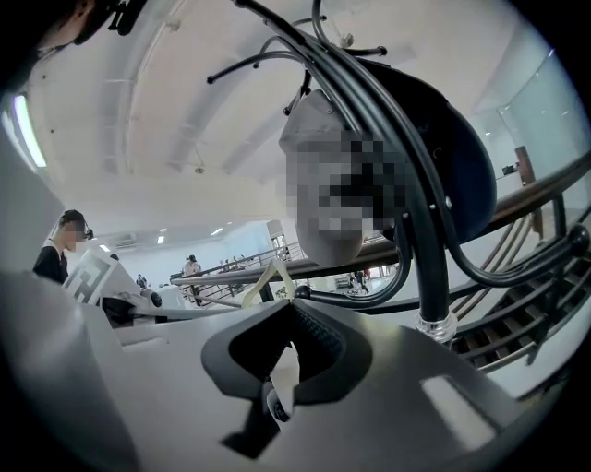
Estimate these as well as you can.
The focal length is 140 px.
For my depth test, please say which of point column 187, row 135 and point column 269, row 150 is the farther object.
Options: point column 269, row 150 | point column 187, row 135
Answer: point column 269, row 150
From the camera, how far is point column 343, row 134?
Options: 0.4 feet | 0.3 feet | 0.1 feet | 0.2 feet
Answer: 0.4 feet
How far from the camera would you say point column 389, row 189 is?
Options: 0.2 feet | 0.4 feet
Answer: 0.4 feet
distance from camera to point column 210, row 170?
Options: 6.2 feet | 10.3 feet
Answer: 10.3 feet
